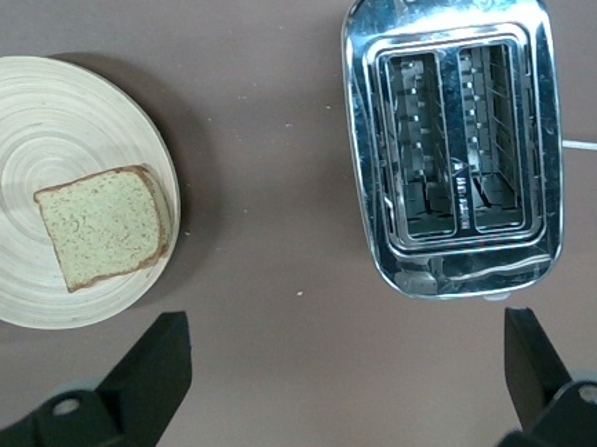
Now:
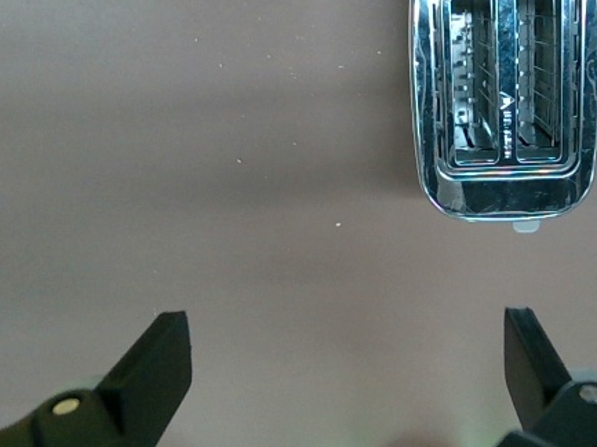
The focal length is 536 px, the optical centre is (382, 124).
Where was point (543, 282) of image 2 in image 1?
hidden
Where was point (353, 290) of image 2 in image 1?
[322, 363]
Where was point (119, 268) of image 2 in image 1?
[64, 359]
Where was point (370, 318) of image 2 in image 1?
[342, 391]
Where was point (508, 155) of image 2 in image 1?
[465, 225]
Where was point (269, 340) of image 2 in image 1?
[235, 424]
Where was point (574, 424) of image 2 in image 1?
on the gripper
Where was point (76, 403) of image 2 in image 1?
on the gripper
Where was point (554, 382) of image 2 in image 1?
on the gripper
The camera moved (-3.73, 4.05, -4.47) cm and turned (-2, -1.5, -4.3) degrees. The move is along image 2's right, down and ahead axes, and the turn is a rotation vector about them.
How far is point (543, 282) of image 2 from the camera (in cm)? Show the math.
Match in image 1: hidden, so can't triangulate
Depth by eye: about 65.4 cm
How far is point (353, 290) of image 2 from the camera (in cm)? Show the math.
Match in image 1: (322, 363)
Lens distortion: small
Without the rotation = (322, 363) rotated by (2, 1.5, 4.3) degrees = (320, 336)
Parallax in y = 336 - 290 = 46 px
Pixels from centre = 336 - 124 = 212 px
Depth = (focal length * move down - pixels from centre * move ahead) / parallax = (536 * 4.05 - 212 * (-4.47)) / 46 = (2170.8 - (-947.64)) / 46 = 3118.44 / 46 = 67.8 cm
